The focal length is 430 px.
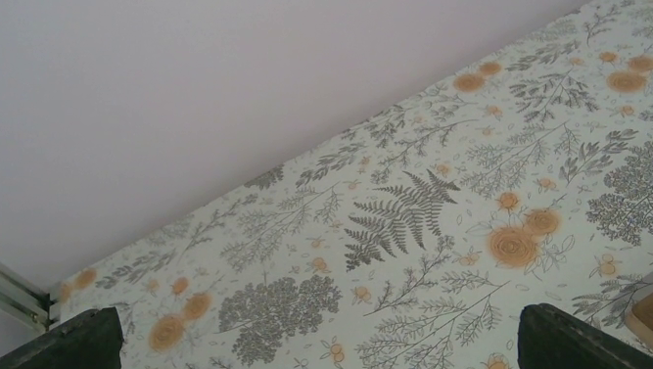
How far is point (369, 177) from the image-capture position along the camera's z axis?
0.518 metres

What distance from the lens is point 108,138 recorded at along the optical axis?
0.467 m

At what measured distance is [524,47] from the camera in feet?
1.999

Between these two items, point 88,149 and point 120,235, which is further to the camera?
point 120,235

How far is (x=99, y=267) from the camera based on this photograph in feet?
1.736

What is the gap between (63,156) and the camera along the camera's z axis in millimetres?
455

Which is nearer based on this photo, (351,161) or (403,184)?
(403,184)

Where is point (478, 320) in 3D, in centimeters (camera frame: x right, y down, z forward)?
(13.3, 11.9, 37.9)

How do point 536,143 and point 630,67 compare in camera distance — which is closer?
point 536,143

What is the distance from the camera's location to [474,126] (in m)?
0.532

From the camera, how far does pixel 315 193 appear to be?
52.4 centimetres

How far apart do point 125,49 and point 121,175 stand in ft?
0.506

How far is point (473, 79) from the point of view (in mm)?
590

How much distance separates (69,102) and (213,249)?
22.5 cm

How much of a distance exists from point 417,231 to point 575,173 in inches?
6.96

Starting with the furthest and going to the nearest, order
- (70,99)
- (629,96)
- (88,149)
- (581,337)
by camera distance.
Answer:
(629,96), (88,149), (70,99), (581,337)

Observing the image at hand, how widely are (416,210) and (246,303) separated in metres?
0.209

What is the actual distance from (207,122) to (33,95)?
0.179 meters

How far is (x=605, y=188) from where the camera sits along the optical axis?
434 millimetres

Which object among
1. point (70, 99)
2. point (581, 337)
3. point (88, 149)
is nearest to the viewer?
point (581, 337)

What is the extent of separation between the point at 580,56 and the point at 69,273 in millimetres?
736

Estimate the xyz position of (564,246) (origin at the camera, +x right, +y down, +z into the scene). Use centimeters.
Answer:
(22.2, 5.8, 40.5)

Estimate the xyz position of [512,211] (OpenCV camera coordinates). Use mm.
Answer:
(190, 28, 442)
